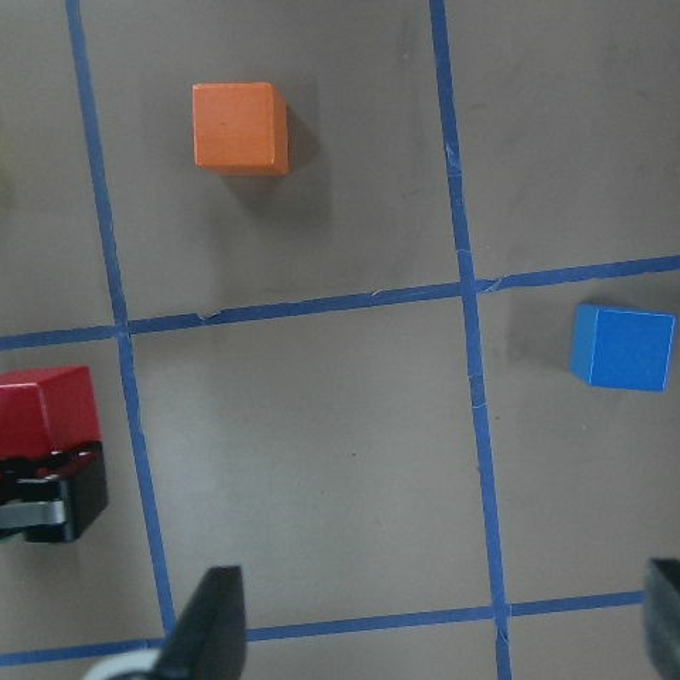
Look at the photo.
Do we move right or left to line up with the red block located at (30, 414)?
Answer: Going by the photo, left.
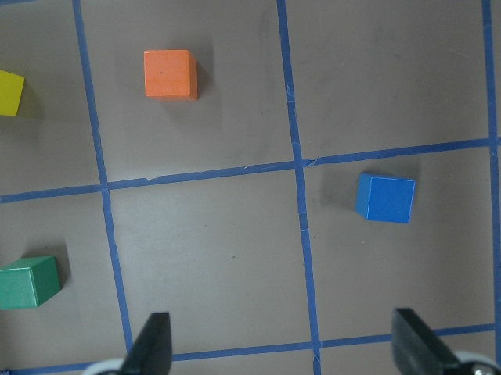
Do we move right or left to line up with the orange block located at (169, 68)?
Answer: Going by the photo, left.
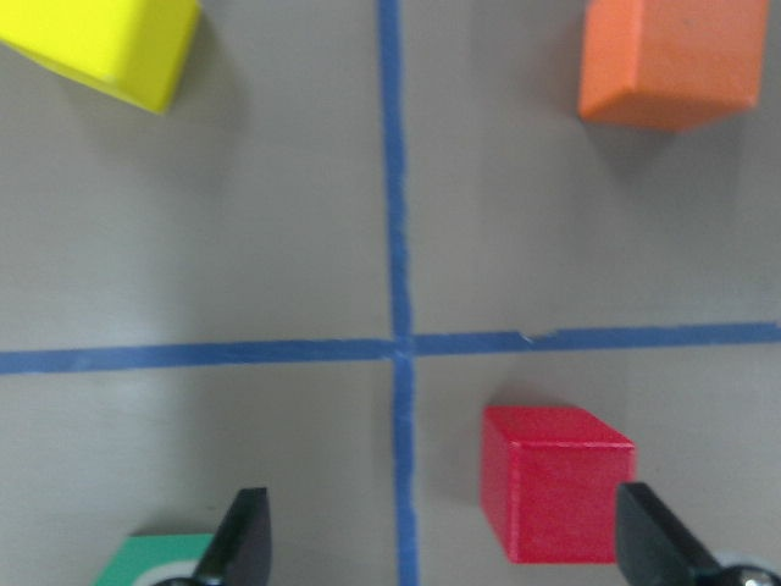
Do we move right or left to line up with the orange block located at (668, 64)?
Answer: Going by the photo, right.
